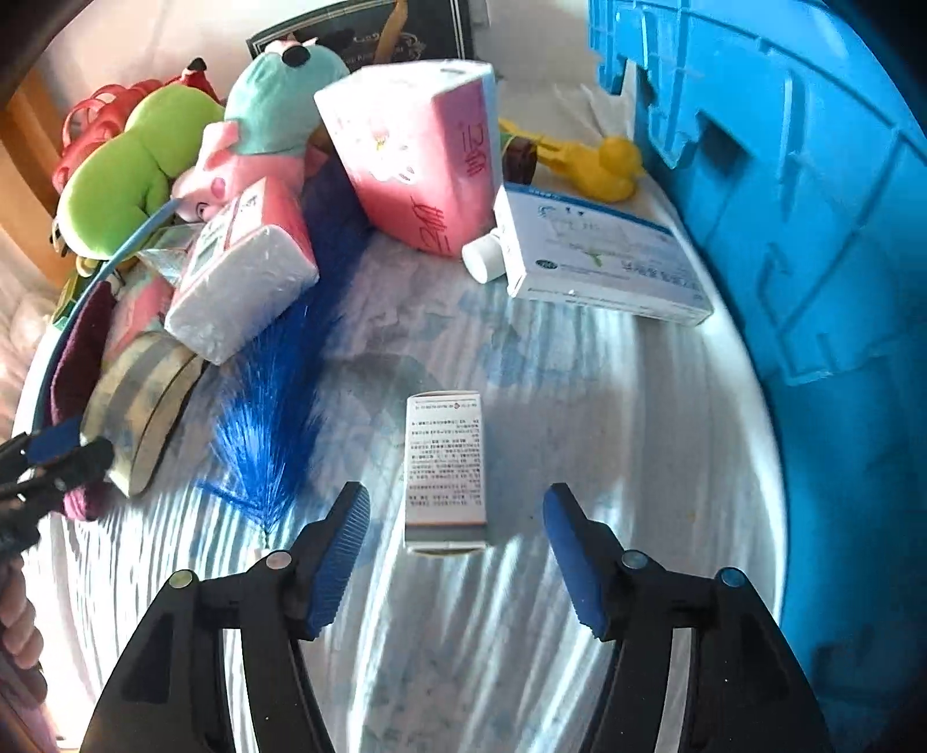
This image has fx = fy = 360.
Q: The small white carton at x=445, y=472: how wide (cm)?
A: Around 2.9 centimetres across.
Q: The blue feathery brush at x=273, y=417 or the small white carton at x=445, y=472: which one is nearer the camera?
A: It's the small white carton.
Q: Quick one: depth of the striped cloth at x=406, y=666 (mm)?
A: It's 119 millimetres away.
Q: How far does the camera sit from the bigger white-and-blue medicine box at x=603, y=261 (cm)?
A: I'd say 15.0 centimetres.
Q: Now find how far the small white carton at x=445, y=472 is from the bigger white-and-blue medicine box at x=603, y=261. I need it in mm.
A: ~119 millimetres
